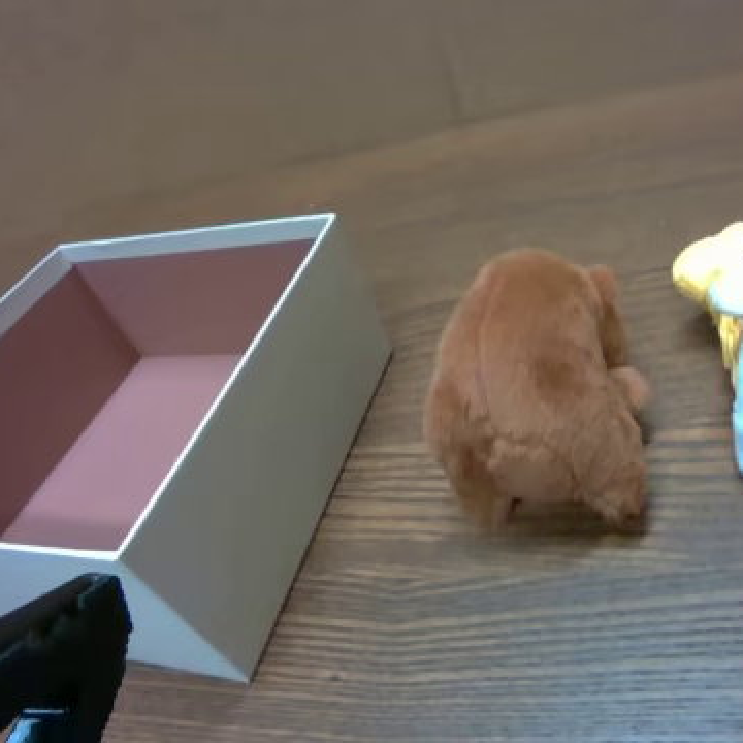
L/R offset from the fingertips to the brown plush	0.03 m to the right
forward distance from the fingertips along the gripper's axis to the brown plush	0.14 m
